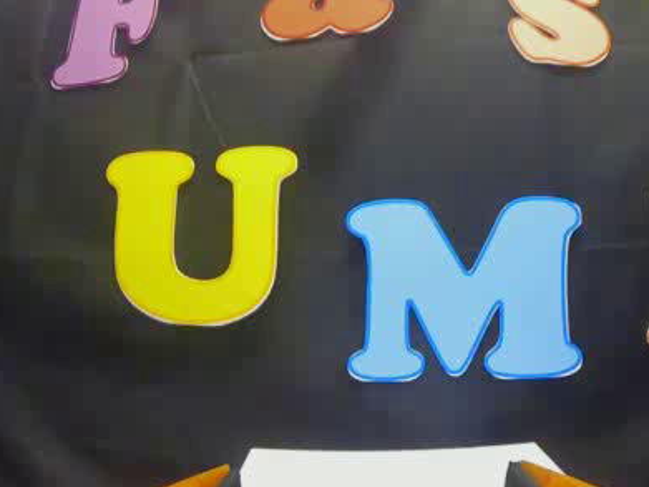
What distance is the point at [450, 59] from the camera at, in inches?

31.4 in

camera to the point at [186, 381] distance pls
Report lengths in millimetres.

798 mm

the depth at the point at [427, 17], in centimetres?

81.4 cm

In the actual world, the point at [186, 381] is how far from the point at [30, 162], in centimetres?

51.7 cm

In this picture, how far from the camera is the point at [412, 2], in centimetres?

82.2 cm

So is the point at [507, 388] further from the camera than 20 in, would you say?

yes

